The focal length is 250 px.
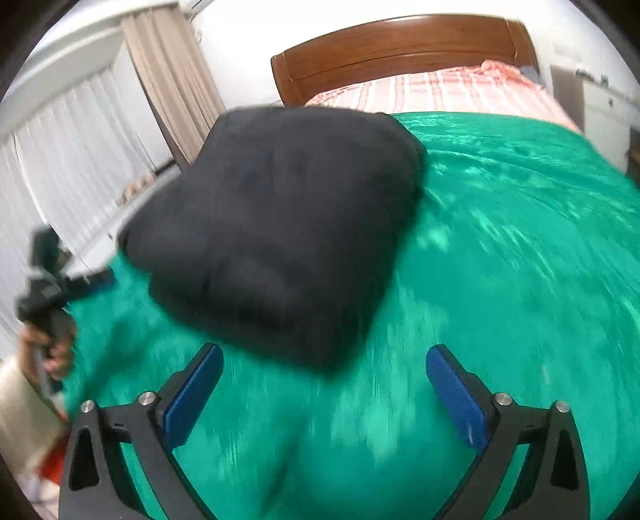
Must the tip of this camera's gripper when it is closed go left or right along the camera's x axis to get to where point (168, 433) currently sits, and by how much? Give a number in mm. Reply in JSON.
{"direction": "left", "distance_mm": 48}

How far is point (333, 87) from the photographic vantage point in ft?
4.61

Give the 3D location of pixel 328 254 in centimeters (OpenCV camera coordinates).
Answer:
(0.5, -1.1, 14.0)

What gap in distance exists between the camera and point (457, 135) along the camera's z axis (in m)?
0.44

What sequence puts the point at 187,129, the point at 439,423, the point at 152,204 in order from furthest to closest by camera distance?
the point at 187,129
the point at 152,204
the point at 439,423

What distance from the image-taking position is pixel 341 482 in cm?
10.3

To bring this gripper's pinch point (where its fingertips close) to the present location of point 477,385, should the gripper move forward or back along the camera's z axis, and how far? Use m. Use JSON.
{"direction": "back", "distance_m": 0.059}

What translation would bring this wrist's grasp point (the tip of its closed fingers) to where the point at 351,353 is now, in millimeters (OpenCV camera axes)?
(21, 18, 36)

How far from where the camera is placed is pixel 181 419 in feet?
0.21

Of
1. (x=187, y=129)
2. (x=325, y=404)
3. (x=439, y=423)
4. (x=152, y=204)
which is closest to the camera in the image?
(x=439, y=423)

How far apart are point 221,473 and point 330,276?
154 millimetres

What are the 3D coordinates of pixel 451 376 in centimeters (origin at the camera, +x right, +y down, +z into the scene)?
(5.0, 3.9, 8.0)

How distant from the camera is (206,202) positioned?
0.539 feet

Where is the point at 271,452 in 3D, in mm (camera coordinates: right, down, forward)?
(-31, 114, 127)

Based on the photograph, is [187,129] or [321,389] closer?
[321,389]

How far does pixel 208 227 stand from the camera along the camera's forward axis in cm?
15.3

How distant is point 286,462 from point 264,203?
166mm

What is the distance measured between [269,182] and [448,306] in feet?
0.52

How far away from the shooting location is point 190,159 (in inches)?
70.64

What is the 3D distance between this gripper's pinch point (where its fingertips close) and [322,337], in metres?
0.01

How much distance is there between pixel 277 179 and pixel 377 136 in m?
0.12

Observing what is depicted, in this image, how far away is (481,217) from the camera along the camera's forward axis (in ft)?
0.73

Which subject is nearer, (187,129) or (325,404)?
(325,404)

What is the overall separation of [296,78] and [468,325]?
2063 mm

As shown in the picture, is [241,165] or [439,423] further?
[241,165]

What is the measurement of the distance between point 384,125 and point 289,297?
0.22m

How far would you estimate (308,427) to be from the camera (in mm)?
135
